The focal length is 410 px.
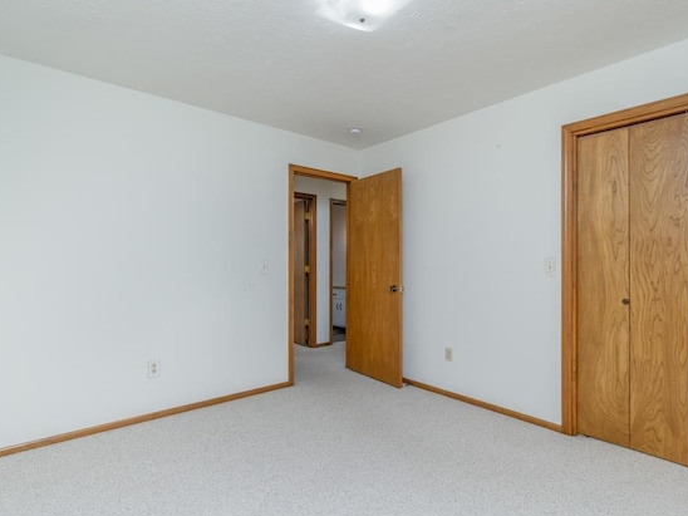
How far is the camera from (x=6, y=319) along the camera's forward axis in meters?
2.41

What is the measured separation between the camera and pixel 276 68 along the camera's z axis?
2488 millimetres

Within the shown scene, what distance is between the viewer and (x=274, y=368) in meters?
3.59

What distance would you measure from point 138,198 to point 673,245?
132 inches

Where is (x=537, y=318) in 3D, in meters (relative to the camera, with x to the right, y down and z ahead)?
(1.34, 0.42, 2.77)

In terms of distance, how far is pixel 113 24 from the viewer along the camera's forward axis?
2056mm

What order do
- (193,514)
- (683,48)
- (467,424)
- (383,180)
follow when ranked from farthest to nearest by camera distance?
(383,180) > (467,424) > (683,48) > (193,514)

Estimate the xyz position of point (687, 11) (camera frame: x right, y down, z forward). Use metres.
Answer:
(1.62, -1.16, 1.89)

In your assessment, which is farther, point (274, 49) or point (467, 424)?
point (467, 424)

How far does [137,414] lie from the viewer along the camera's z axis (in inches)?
113

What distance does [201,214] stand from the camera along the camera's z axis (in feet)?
10.4

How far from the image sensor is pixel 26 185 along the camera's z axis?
8.12ft

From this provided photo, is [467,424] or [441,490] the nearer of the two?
[441,490]

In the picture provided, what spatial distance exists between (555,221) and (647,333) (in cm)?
84

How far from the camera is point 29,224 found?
248cm

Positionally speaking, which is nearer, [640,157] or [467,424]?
[640,157]

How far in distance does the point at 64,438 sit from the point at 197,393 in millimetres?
852

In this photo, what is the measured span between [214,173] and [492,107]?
87.3 inches

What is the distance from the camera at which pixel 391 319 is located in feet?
11.9

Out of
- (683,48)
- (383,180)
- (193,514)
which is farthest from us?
(383,180)

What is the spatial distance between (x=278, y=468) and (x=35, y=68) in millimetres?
2749

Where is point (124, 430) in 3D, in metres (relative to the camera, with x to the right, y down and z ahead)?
(-1.45, 1.14, 2.74)

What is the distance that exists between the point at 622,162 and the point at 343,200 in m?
3.60
